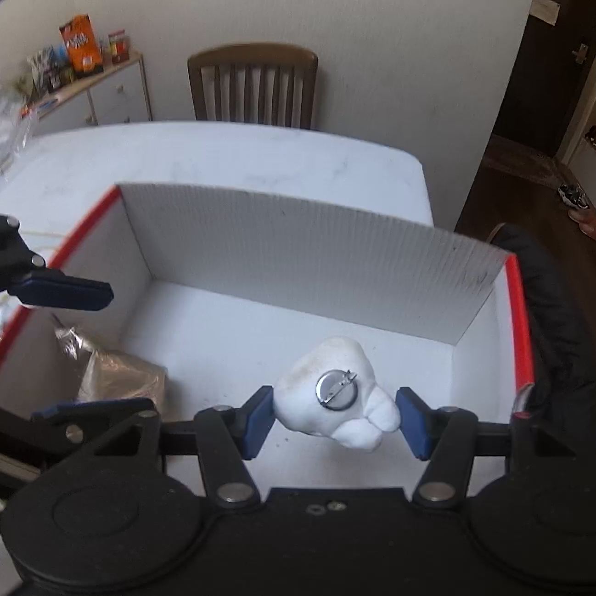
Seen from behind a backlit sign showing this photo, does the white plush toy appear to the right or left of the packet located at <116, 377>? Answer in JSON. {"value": "left"}
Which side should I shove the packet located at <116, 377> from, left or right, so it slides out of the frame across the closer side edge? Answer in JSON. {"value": "right"}
